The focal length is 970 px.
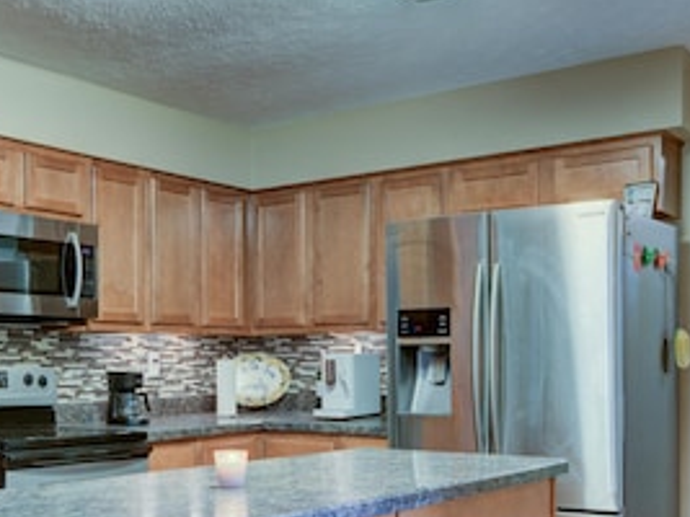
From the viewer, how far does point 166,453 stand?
4247 millimetres

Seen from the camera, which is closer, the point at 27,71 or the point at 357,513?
the point at 357,513

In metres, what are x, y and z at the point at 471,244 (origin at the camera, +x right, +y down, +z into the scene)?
(0.49, -0.05, 3.97)

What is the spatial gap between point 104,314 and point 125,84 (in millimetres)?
1072

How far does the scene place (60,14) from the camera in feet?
11.7

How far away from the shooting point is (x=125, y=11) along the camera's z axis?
3.59 meters

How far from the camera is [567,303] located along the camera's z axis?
3.76 metres

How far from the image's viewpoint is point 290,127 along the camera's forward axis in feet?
17.6

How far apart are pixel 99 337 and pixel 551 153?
231cm

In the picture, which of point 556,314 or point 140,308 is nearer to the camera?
point 556,314

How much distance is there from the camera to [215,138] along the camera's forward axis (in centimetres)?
527

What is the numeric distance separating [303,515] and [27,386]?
8.58 feet

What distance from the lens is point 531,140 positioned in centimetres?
459

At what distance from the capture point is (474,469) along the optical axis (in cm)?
249

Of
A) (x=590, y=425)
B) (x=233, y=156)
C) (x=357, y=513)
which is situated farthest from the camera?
(x=233, y=156)

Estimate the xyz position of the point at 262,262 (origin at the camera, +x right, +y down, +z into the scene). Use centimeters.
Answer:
(-46, 3, 537)

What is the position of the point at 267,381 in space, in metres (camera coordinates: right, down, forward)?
(-0.43, 0.68, 5.30)

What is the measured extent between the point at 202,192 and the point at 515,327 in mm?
2005

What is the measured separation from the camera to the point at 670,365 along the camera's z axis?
4236mm

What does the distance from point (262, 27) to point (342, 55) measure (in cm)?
50

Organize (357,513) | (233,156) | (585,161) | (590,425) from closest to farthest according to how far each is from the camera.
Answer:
(357,513) < (590,425) < (585,161) < (233,156)

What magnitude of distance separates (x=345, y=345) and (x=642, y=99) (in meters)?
2.02

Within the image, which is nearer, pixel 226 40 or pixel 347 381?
pixel 226 40
